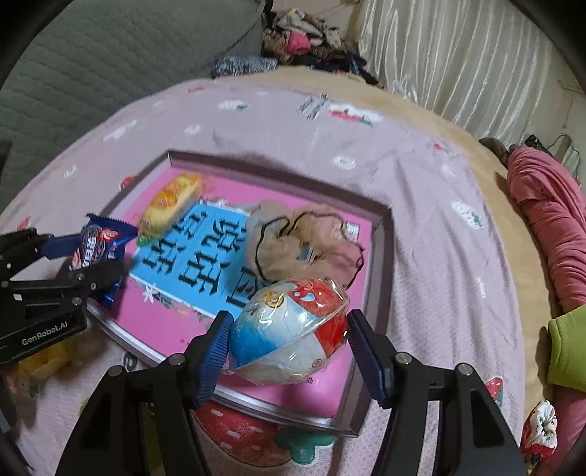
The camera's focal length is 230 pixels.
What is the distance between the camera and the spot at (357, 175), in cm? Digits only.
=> 29.1
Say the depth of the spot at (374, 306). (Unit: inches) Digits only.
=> 7.2
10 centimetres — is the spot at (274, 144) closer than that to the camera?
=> no
